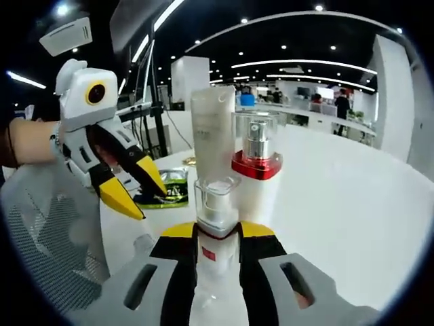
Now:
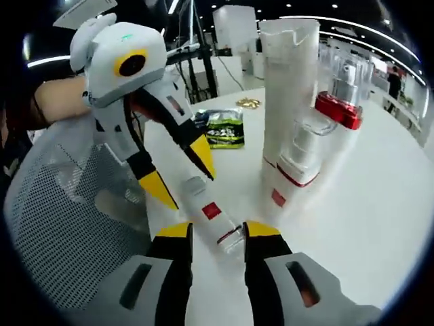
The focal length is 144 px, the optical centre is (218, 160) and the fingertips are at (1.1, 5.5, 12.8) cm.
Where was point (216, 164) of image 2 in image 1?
[163, 222]
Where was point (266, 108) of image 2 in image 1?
[196, 170]
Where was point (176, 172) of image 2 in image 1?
[128, 234]
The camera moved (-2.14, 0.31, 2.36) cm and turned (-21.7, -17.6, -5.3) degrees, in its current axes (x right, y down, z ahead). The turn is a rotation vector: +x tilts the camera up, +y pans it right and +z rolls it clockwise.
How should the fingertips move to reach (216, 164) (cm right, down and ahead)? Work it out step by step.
In image 1: (163, 222)
Lens distortion: too large to triangulate
Depth ≈ 22.1 cm
Right of the camera = (x - centre x) × depth / focal length = (216 - 218) × 22.1 / 144 = -0.3 cm
Down from the camera = (y - centre y) × depth / focal length = (164 - 160) × 22.1 / 144 = 0.6 cm
Offset = (right, down, depth) - fingertips = (-0.3, 0.6, 22.1) - (1.1, 5.5, 12.8) = (-1.4, -4.9, 9.3) cm
Between the fingers? no
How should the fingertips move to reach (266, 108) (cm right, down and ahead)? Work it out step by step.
In image 1: (196, 170)
Lens distortion: too large to triangulate
Depth ≈ 13.3 cm
Right of the camera ≈ 4.8 cm
Down from the camera ≈ -5.3 cm
Offset = (right, down, depth) - fingertips = (4.8, -5.3, 13.3) - (1.1, 5.5, 12.8) = (3.7, -10.8, 0.5) cm
Between the fingers? no
